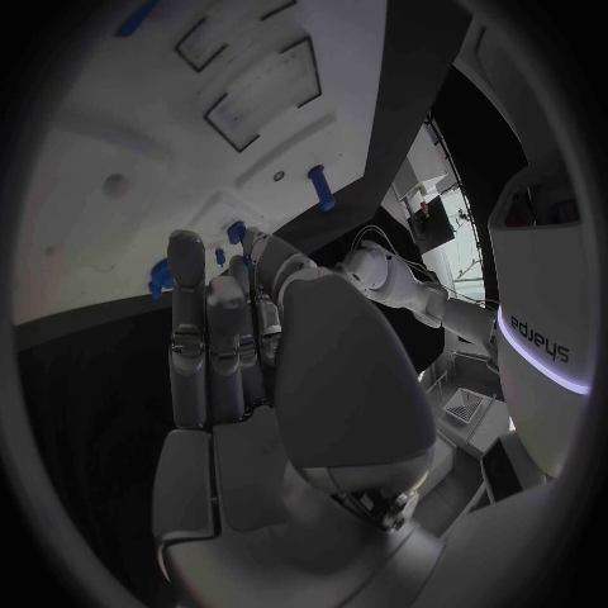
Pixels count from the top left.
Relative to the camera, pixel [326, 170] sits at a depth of 197 millimetres.
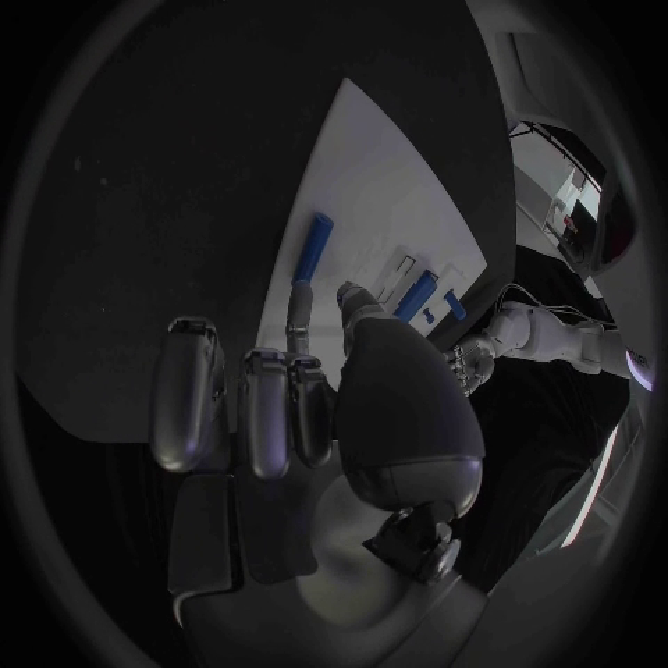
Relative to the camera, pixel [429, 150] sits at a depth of 114 millimetres.
